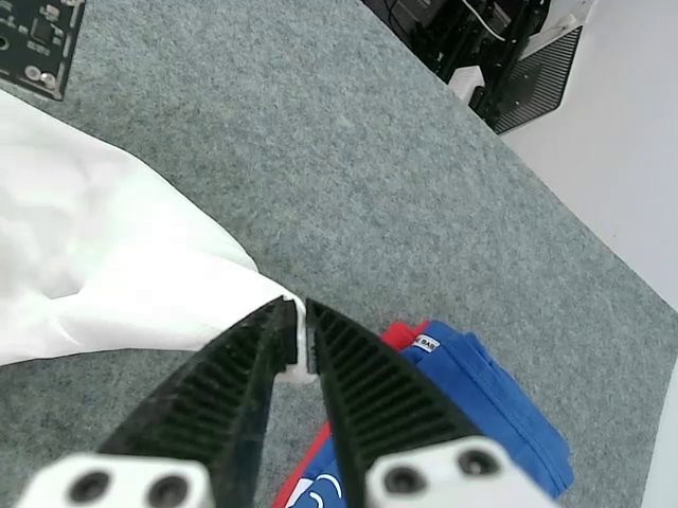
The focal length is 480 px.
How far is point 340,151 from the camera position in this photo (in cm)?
40.0

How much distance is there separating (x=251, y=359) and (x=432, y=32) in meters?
1.592

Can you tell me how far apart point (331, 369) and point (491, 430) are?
11.33 inches

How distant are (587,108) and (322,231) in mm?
971

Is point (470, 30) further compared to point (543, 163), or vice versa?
point (470, 30)

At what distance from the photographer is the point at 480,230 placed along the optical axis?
46.1 centimetres

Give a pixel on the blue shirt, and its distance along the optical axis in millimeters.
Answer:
(506, 413), 354 millimeters

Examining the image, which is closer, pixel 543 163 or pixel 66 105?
pixel 66 105

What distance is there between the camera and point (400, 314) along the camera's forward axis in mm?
400

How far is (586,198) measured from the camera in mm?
910

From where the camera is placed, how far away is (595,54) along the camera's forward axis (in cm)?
120.5

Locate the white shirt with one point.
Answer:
(96, 255)

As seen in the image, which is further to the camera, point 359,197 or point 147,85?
point 359,197

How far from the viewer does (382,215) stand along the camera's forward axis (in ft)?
1.341

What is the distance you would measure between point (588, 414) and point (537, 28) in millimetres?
1418

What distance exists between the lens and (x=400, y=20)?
145.2 cm

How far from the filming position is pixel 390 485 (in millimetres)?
74

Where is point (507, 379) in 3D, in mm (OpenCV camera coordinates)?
(129, 98, 356)

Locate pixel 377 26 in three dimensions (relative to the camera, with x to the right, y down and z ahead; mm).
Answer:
(41, -202, 442)
